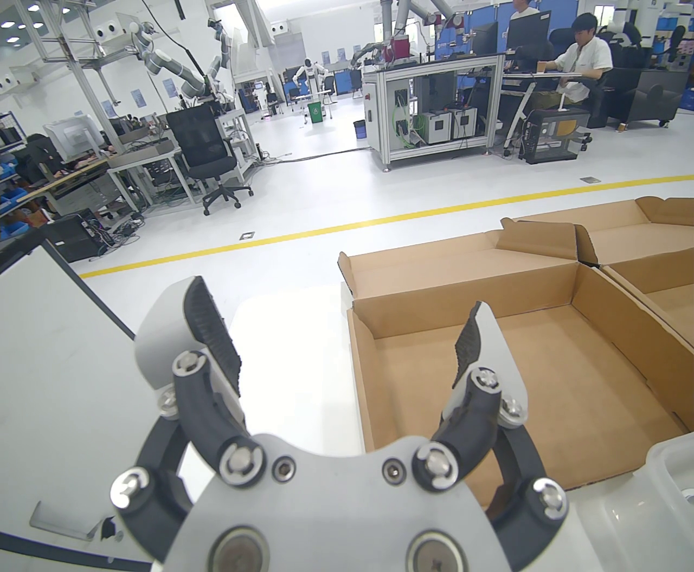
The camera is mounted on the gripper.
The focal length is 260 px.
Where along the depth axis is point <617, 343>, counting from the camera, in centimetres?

Somewhere near 28.9 centimetres.

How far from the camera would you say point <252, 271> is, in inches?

Its depth is about 73.6 inches.

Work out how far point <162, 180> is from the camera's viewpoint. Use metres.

It's about 3.466 metres away.

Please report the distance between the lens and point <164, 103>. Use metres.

It's roughly 3.511 metres from the lens.

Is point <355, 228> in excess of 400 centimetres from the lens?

no

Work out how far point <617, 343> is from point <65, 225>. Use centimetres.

roughly 369.2 centimetres

